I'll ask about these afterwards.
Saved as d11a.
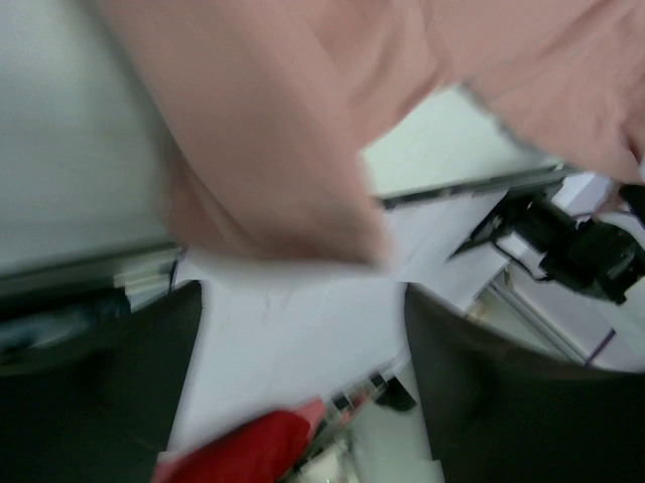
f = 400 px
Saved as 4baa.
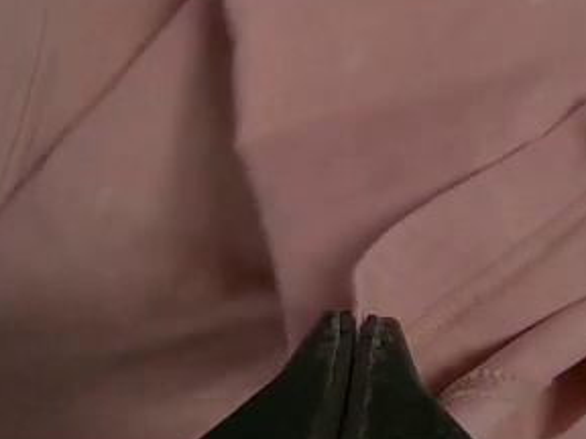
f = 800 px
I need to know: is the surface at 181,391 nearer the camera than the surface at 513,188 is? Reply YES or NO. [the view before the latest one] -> YES.
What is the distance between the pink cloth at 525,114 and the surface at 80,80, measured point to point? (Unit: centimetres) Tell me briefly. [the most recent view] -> Somewhere around 14.1 cm.
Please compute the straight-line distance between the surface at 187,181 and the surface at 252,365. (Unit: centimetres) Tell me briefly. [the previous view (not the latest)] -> Around 23.3 cm.
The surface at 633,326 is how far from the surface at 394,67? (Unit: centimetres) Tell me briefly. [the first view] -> Around 46.3 cm, point to point.
